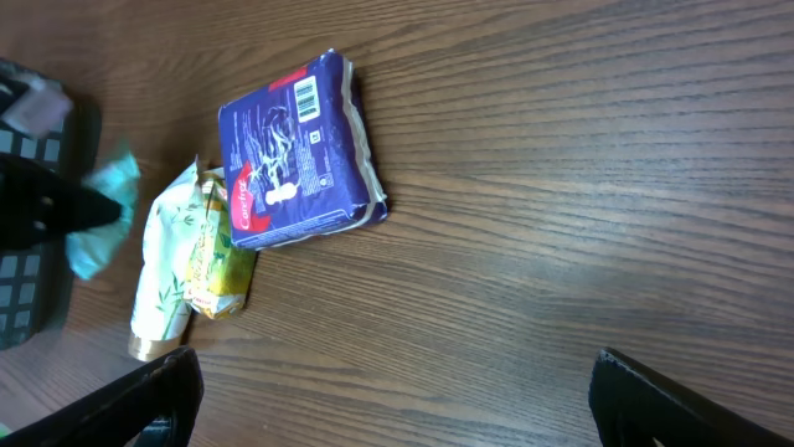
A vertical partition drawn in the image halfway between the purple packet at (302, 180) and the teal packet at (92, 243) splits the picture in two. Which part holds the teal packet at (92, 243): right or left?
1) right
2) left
2
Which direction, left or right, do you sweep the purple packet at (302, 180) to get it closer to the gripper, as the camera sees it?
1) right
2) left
1
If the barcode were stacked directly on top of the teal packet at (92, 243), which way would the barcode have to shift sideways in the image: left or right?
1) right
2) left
2
